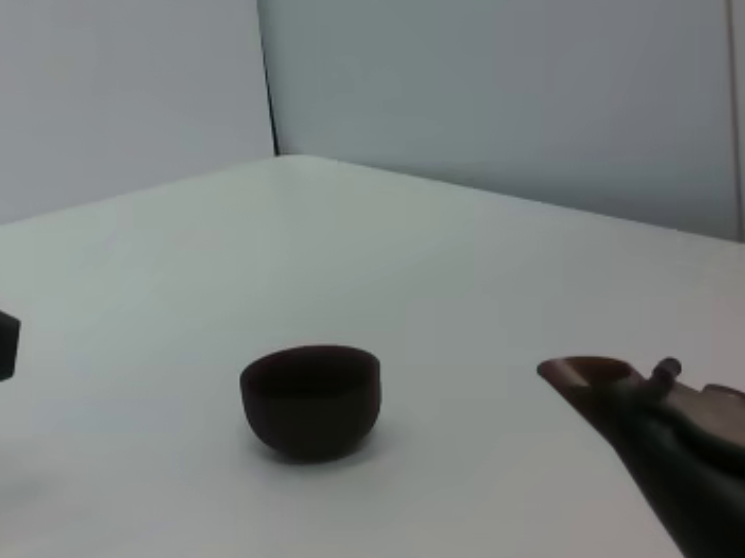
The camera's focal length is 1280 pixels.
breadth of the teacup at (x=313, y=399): 0.048 m
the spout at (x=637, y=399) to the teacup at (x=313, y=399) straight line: 0.203 m
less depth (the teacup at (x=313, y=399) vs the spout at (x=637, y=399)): the spout
